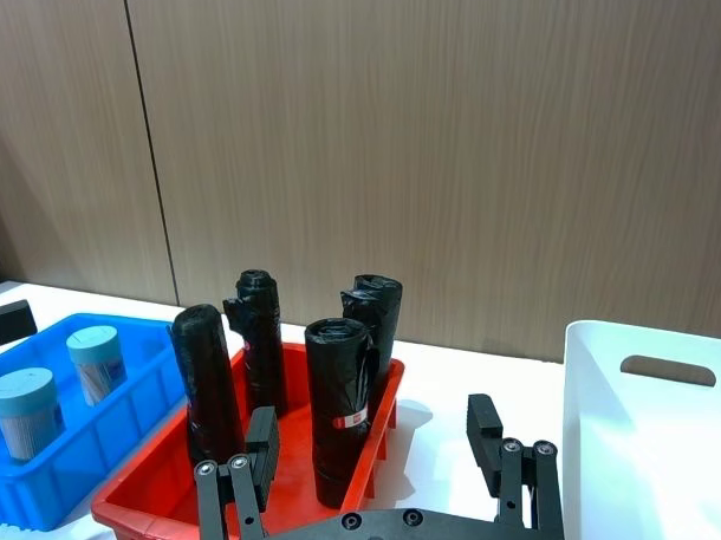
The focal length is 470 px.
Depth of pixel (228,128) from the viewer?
24.7 in
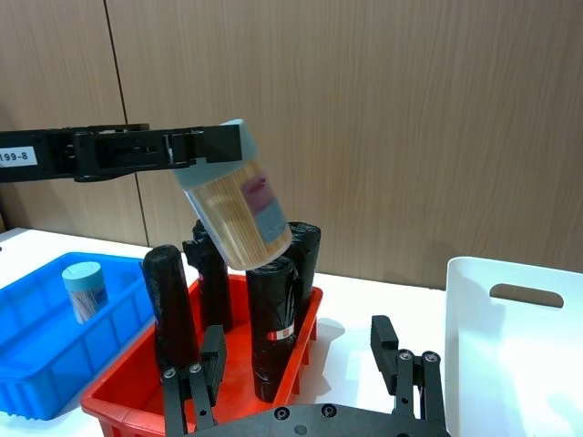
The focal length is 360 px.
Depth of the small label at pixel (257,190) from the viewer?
8.2 in
